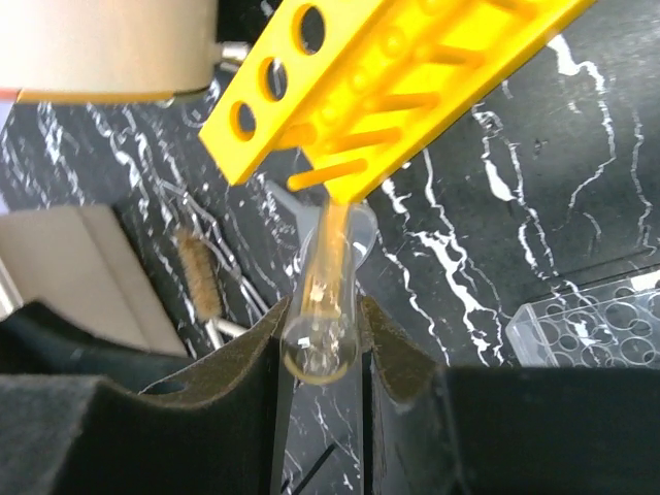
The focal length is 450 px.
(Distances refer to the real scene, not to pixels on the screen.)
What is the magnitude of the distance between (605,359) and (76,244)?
0.495 m

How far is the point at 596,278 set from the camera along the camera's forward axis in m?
0.242

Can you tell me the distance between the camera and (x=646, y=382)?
33mm

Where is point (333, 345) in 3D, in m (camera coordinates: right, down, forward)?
(0.001, 0.026, 0.120)

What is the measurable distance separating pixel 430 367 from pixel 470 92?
199mm

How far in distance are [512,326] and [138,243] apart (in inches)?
16.79

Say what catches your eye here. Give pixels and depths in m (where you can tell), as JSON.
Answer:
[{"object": "clear glass test tube", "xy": [330, 270]}, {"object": "tilted yellow rack", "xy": [373, 83], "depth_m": 0.274}]

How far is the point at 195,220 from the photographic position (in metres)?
0.447

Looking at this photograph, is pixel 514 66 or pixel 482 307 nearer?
pixel 514 66

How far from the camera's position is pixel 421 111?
0.855 feet

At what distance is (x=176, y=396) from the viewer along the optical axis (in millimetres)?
67

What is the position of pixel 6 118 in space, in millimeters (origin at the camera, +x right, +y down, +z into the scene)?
(-467, -187, 660)

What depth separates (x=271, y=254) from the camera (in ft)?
1.301

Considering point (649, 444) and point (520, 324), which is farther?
point (520, 324)

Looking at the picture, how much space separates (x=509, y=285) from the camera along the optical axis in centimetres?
27.2

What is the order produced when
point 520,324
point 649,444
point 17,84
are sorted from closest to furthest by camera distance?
point 649,444
point 17,84
point 520,324

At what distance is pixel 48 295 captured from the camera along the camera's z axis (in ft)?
1.452

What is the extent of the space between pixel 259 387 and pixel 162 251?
1.482 feet
